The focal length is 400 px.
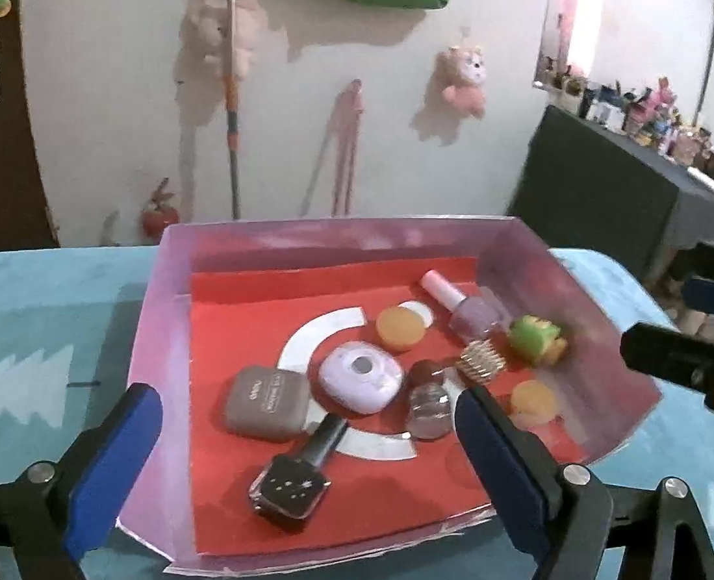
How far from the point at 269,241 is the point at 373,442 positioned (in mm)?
167

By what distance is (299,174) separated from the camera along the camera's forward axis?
1287mm

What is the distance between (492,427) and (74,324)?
0.31 m

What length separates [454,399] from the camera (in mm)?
271

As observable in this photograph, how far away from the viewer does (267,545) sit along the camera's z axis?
174mm

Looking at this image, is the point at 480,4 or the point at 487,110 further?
the point at 487,110

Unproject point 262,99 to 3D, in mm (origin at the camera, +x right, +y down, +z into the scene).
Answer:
(-273, -579, 1092)

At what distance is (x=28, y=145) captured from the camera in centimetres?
89.7

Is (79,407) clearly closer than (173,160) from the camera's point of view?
Yes

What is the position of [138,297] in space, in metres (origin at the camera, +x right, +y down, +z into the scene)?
(-0.183, 0.007, 0.302)

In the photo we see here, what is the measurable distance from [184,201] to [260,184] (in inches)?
10.48

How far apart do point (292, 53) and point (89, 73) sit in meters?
0.62

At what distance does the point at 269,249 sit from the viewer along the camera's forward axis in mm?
306

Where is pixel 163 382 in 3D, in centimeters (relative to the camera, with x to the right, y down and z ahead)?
(-11.5, 5.7, 21.7)

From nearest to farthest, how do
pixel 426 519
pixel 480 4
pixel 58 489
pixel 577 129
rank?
pixel 58 489 → pixel 426 519 → pixel 480 4 → pixel 577 129

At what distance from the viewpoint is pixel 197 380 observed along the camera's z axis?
25.0 centimetres

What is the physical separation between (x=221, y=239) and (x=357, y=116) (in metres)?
1.01

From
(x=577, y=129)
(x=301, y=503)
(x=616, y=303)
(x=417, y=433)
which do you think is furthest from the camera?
(x=577, y=129)

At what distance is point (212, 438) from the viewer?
21.9 centimetres

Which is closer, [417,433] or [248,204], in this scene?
[417,433]

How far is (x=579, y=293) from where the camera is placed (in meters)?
0.29

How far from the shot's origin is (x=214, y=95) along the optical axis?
1046mm

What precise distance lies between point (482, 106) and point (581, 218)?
508 mm
